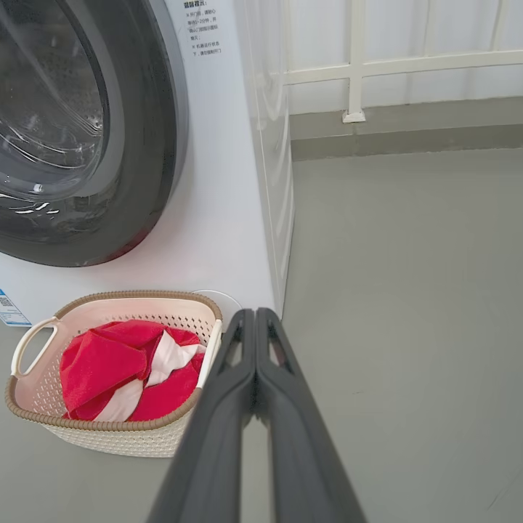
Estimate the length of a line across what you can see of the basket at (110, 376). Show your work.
Actual size ≈ 22.9 cm
Opposite edges: (95, 450), (128, 292)
Apparent size = sqrt((128 - 95)^2 + (450 - 292)^2) = 161 px
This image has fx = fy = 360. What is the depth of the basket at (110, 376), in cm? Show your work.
Depth = focal length * actual size / apparent size = 360 * 22.9 / 161 = 51.2 cm
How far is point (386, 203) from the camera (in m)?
0.891
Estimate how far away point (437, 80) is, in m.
1.175
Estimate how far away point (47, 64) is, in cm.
41.9
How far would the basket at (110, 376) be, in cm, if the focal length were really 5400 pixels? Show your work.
Depth = focal length * actual size / apparent size = 5400 * 22.9 / 161 = 768.1 cm
